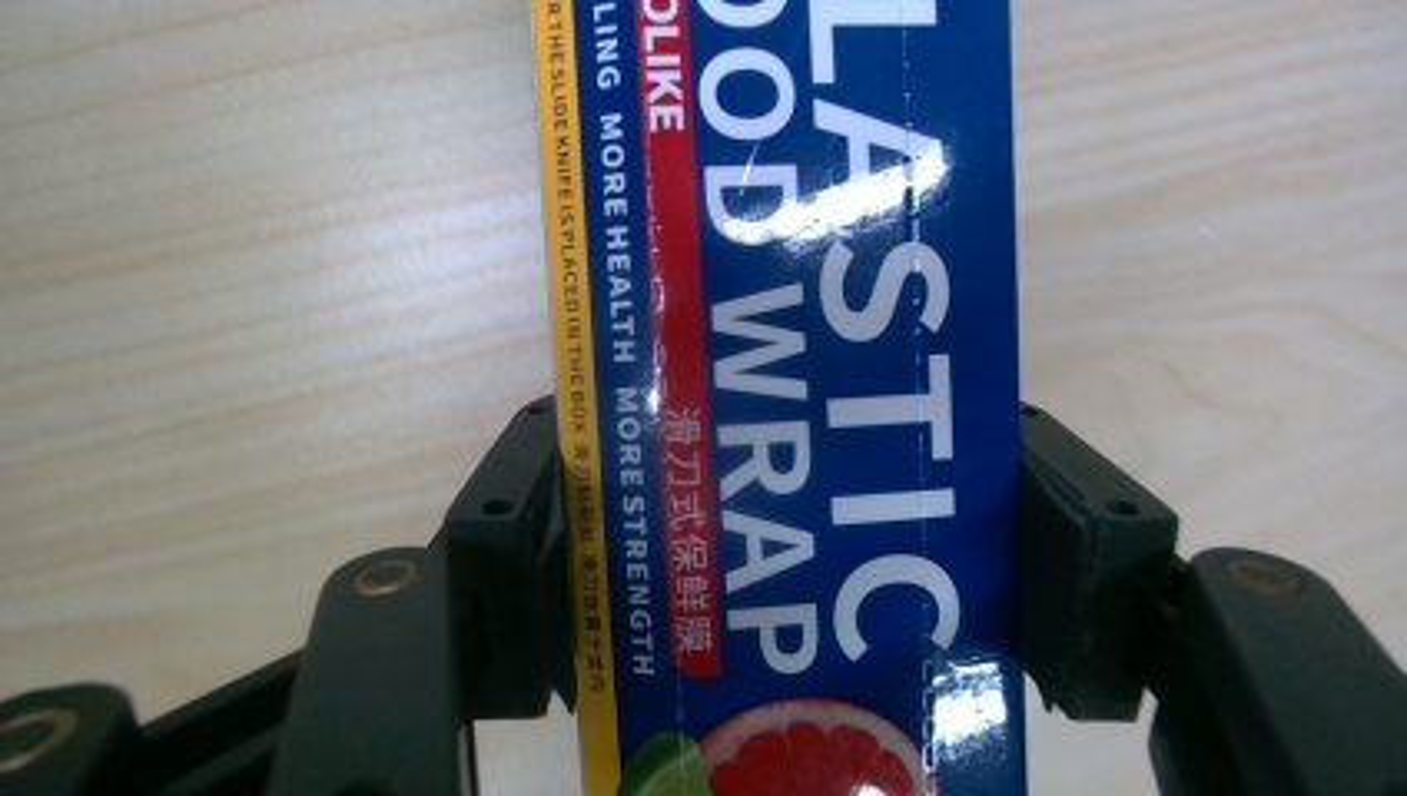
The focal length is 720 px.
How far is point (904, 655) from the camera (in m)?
0.08
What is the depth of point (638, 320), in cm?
8.0
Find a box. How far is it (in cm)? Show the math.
Pixel: (778, 203)
Edges: (559, 400), (1017, 391)
Apparent span = √((1017 − 559)² + (400 − 391)²) = 458 px
Real span ≈ 5.2 cm
Depth = focal length × real span ÷ apparent span = 720 × 5.2 ÷ 458 = 8.2 cm
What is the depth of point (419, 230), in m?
0.13
